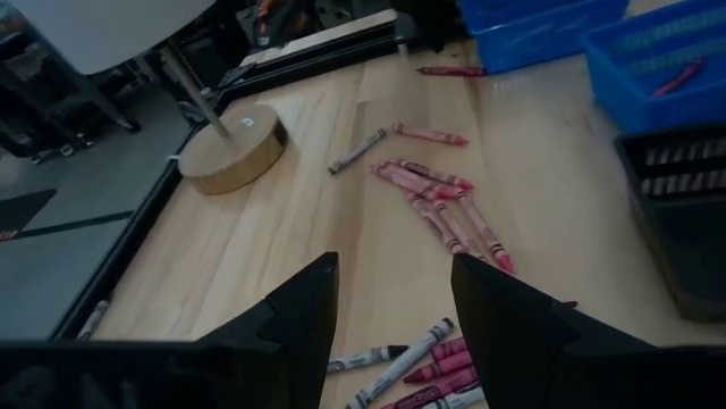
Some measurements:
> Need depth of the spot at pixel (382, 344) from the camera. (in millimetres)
Roughly 245 mm from the viewpoint.
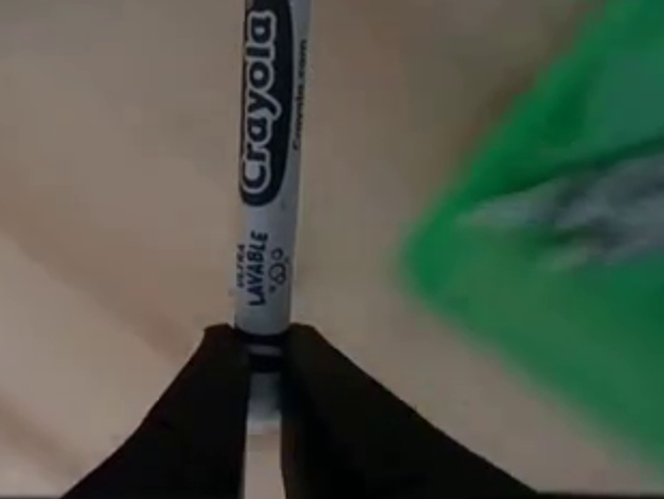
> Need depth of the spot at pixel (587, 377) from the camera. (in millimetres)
Roughly 229 mm from the viewpoint.
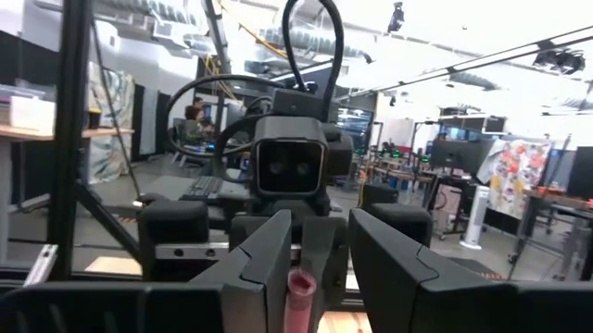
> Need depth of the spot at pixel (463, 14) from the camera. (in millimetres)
Roughly 3566 mm from the viewpoint.
